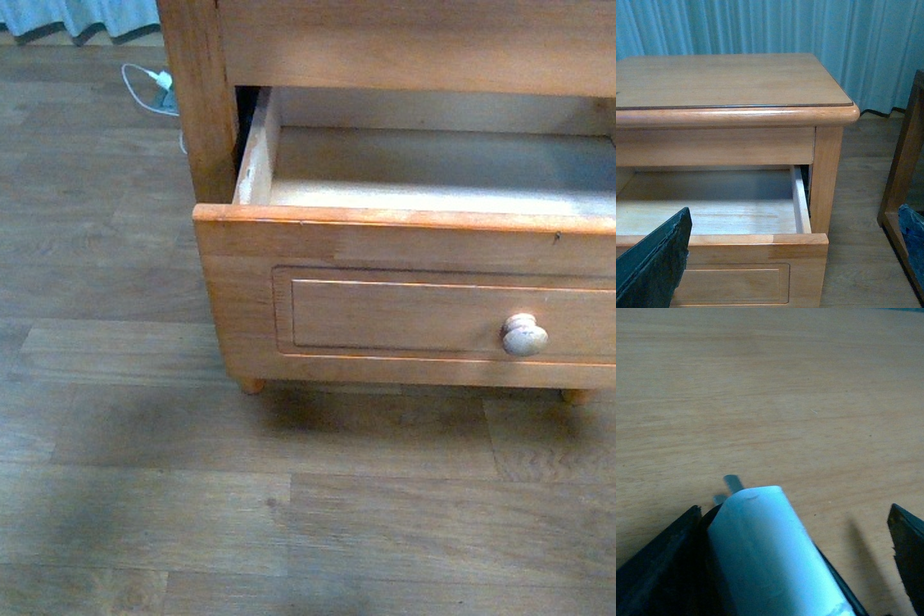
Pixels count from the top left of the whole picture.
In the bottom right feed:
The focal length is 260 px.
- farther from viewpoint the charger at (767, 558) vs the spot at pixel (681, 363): The spot at pixel (681, 363).
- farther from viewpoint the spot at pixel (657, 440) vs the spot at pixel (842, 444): The spot at pixel (842, 444).
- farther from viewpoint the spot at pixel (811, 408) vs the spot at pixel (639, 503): The spot at pixel (811, 408).
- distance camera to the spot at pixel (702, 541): 8.8 centimeters.
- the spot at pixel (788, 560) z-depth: 7.1 centimeters.
